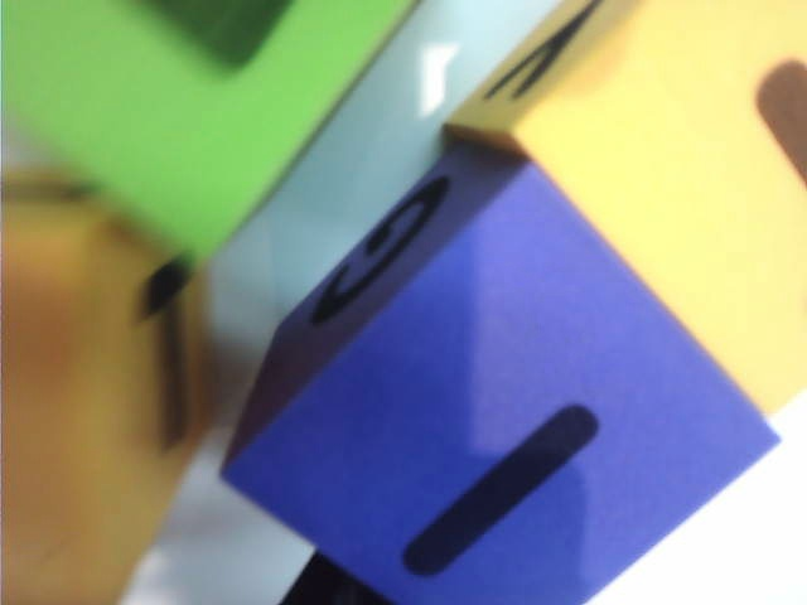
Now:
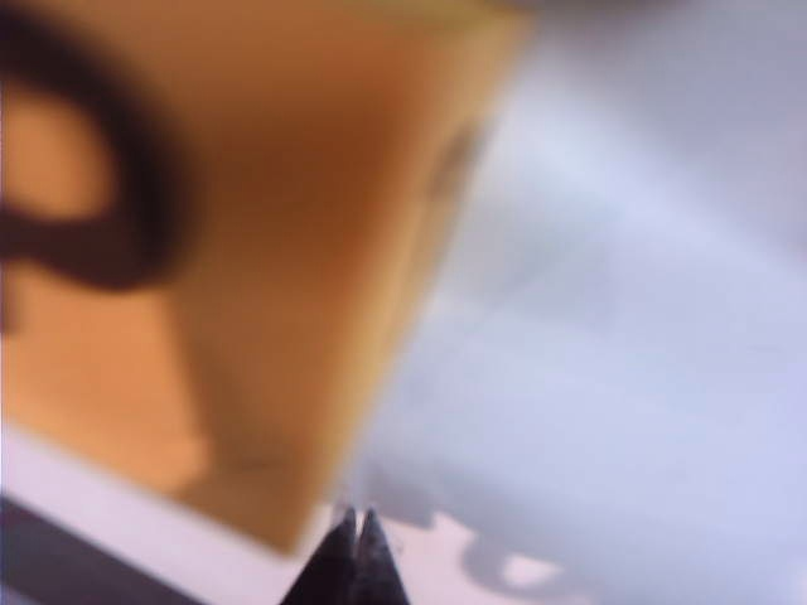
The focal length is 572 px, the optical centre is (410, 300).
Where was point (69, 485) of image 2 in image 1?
out of view
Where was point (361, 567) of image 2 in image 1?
on the gripper
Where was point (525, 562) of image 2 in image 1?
out of view
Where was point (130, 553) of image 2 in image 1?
out of view
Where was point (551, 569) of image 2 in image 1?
out of view
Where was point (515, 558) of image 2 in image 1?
out of view
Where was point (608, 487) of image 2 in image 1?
[270, 552]
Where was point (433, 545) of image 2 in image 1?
out of view
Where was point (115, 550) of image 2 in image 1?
out of view
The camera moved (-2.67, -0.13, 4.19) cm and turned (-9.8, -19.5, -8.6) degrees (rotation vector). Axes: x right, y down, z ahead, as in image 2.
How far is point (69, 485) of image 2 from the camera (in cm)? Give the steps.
Match in image 1: out of view, so can't triangulate
Depth: about 15.3 cm
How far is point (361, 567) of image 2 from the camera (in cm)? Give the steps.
Match in image 1: it moves with the camera, so can't triangulate
Depth: about 8.2 cm
